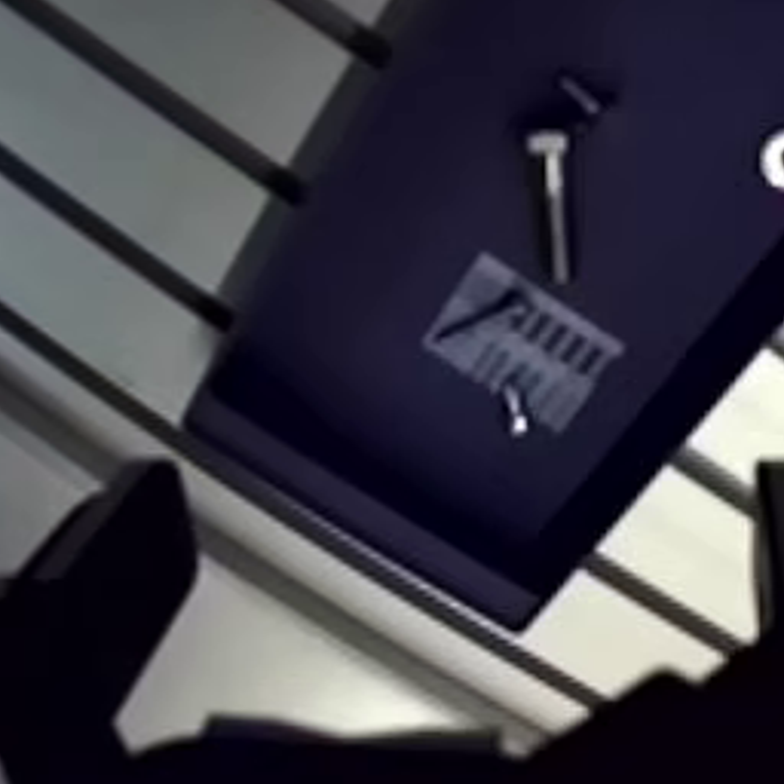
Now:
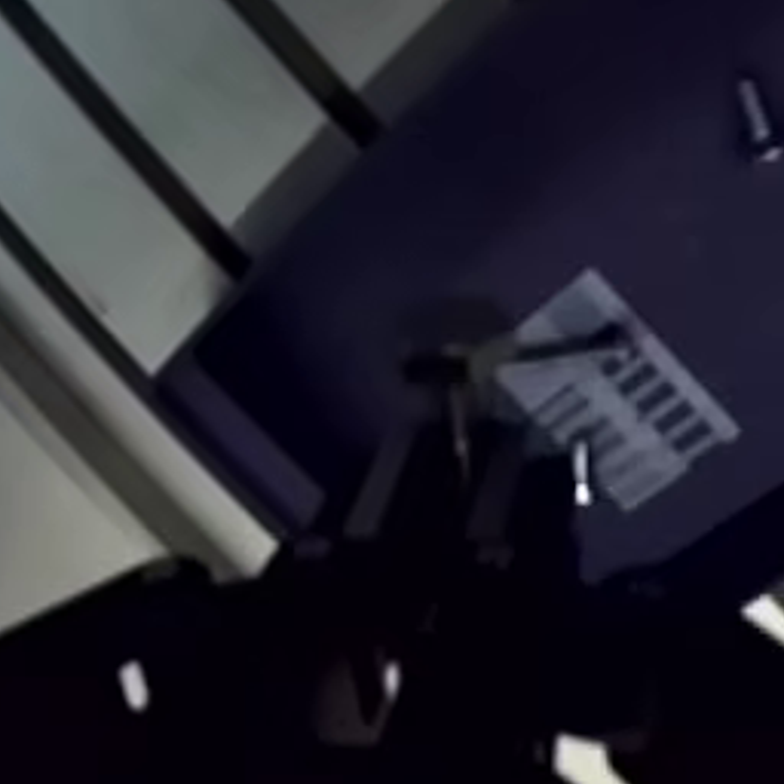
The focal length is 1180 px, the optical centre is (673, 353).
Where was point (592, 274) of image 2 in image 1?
[485, 256]
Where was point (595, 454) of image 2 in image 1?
[524, 393]
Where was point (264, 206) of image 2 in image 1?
[236, 270]
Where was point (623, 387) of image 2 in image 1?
[529, 335]
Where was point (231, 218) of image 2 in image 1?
[214, 287]
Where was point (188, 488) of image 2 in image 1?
[226, 512]
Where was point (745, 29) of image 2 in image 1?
[546, 52]
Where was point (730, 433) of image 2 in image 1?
[617, 349]
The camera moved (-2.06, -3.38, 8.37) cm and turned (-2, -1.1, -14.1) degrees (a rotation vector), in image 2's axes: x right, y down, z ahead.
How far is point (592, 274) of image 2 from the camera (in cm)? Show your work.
Match in image 1: (485, 256)
Lens distortion: small
Without the rotation = (485, 256) rotated by (2, 1.1, 14.1) degrees = (542, 175)
Shift in y = 175 - 274 = -99 px
Pixels from centre = 175 - 353 = -178 px
Depth = (focal length * move down - pixels from centre * move ahead) / shift = (1180 * (-3.38) - (-178) * 8.37) / (-99) = (-3988.4 - (-1489.86)) / (-99) = -2498.54 / (-99) = 25.2 cm
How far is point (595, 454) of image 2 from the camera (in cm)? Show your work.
Match in image 1: (524, 393)
Lens distortion: small
Without the rotation = (524, 393) rotated by (2, 1.1, 14.1) degrees = (547, 318)
Shift in y = 318 - 454 = -136 px
Pixels from centre = 318 - 353 = -35 px
Depth = (focal length * move down - pixels from centre * move ahead) / shift = (1180 * (-3.38) - (-35) * 8.37) / (-136) = (-3988.4 - (-292.95)) / (-136) = -3695.45 / (-136) = 27.2 cm
